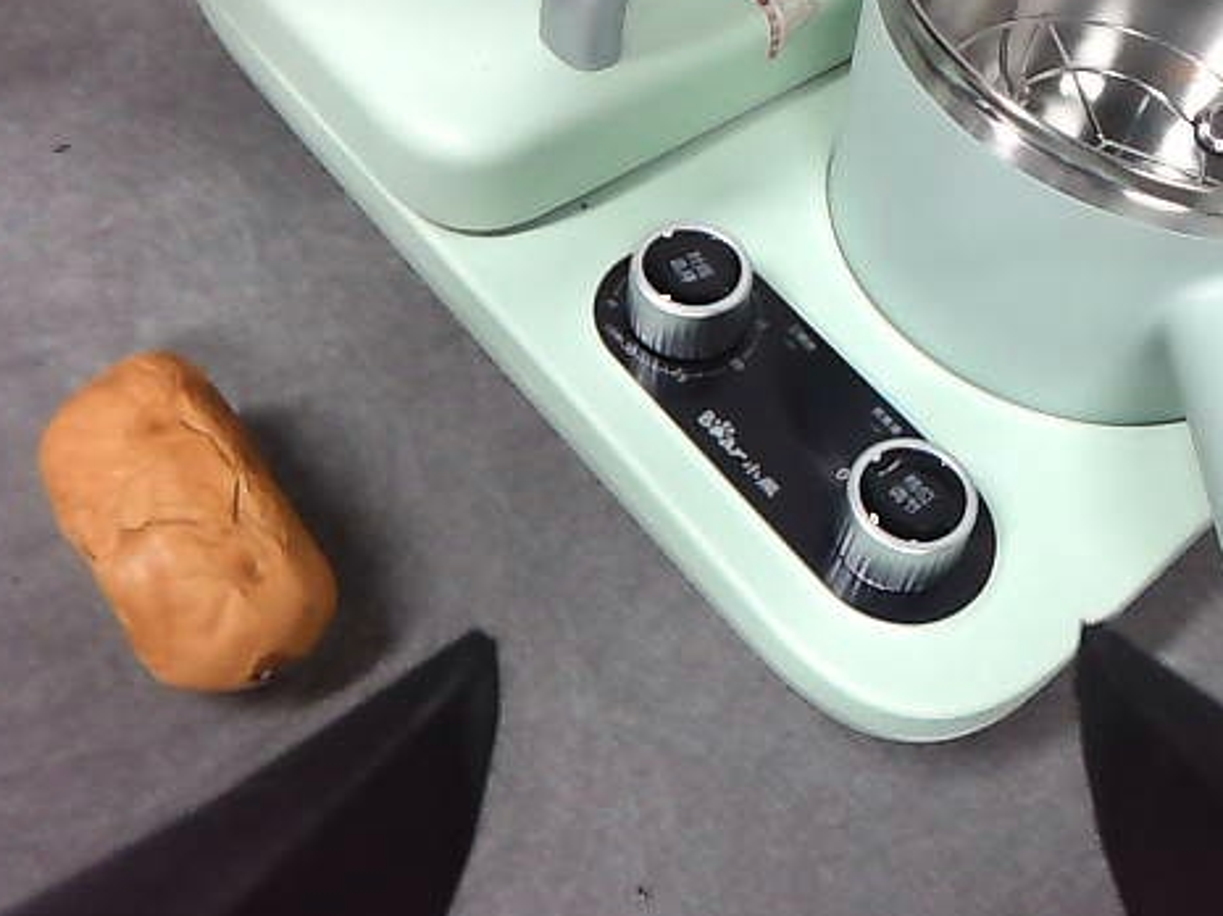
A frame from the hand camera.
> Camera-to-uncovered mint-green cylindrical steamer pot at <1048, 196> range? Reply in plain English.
Its depth is about 27.4 cm.
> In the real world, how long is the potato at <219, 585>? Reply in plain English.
8.9 cm, roughly.
